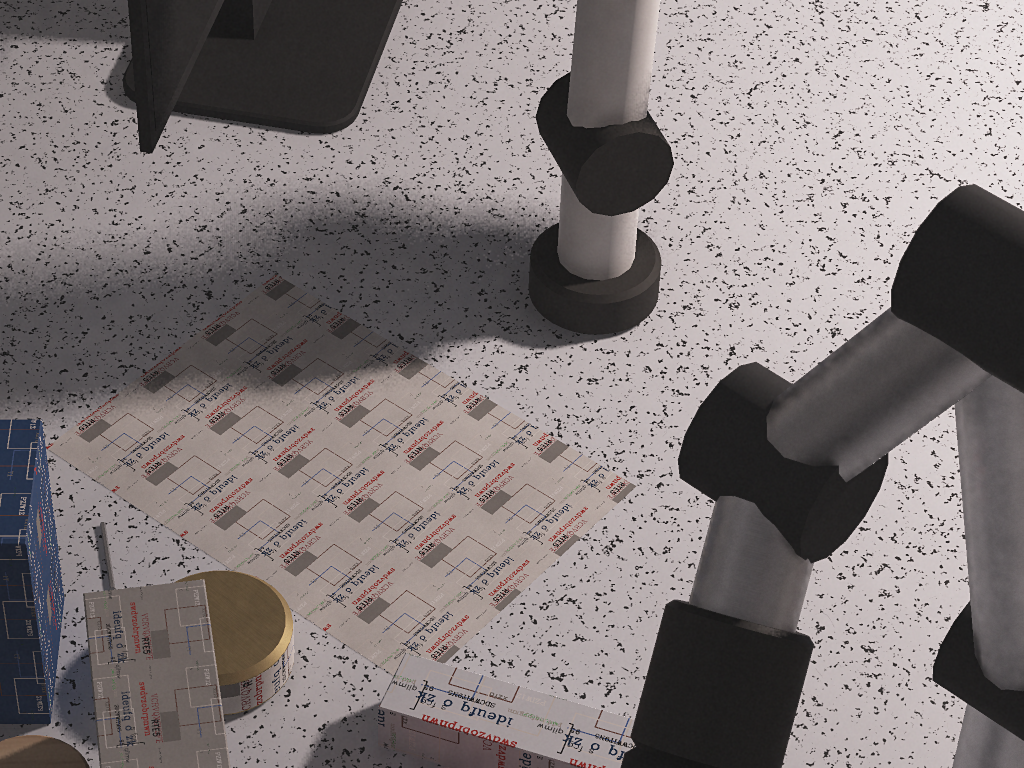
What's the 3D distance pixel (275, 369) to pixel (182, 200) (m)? 0.18 metres
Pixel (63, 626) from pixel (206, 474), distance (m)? 0.14 metres
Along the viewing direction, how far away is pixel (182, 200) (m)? 1.86 metres
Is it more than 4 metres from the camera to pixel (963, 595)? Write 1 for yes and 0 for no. 0
